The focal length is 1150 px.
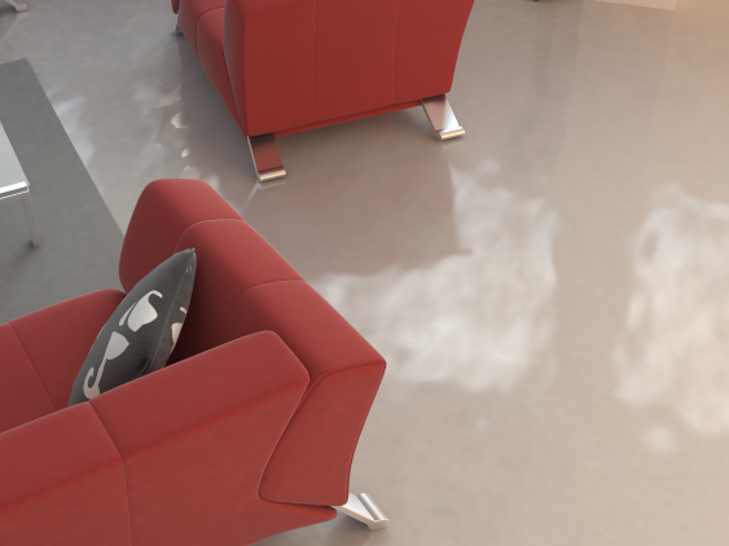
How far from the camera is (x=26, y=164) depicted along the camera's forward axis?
421cm

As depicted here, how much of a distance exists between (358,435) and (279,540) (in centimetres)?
50

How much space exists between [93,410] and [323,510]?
75 centimetres

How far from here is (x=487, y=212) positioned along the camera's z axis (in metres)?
3.98

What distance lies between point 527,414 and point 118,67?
248cm

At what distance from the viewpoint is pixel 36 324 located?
294 cm

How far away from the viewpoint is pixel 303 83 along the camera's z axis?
13.3 feet

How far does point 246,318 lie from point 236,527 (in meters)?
0.47

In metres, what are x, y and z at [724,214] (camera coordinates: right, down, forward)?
(1.22, -0.20, 3.98)

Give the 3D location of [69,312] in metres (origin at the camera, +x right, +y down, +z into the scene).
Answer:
(-0.77, 0.10, 2.98)

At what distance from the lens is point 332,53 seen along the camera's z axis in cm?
403

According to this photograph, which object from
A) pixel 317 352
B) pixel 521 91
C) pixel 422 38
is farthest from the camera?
pixel 521 91

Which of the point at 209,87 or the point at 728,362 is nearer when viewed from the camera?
the point at 728,362

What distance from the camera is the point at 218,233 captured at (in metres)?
2.75

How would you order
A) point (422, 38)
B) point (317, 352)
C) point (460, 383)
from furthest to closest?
point (422, 38), point (460, 383), point (317, 352)

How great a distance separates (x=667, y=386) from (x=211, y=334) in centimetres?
141

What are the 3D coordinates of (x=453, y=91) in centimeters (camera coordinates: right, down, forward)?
(36, -73, 462)

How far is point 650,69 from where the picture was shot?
4744 millimetres

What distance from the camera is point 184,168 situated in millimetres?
4196

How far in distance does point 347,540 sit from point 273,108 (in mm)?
1735

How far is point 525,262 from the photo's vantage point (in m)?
3.78

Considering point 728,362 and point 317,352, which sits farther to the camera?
point 728,362

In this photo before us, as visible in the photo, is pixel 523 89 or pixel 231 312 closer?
pixel 231 312
